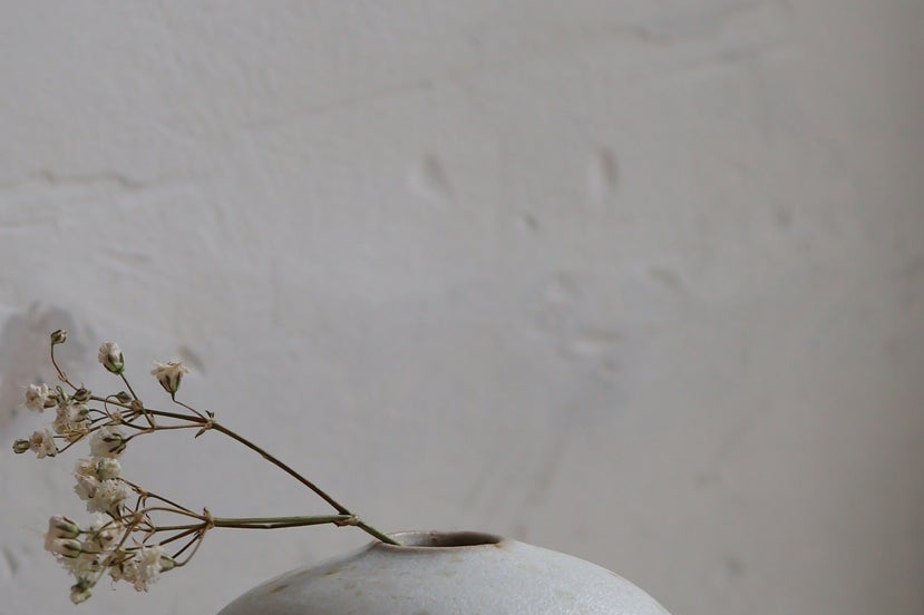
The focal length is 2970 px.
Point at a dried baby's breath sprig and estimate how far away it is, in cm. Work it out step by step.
Position in the image: (135, 506)
Edge pixels: (25, 400), (396, 545)
Apparent span = √((396 - 25)² + (545 - 400)²) = 398 px
Actual span ≈ 6.8 cm
Depth = focal length × actual span / apparent span = 2970 × 6.8 / 398 = 50.7 cm
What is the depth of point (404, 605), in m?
0.488
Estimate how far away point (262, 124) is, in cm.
67.0
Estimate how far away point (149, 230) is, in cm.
66.0
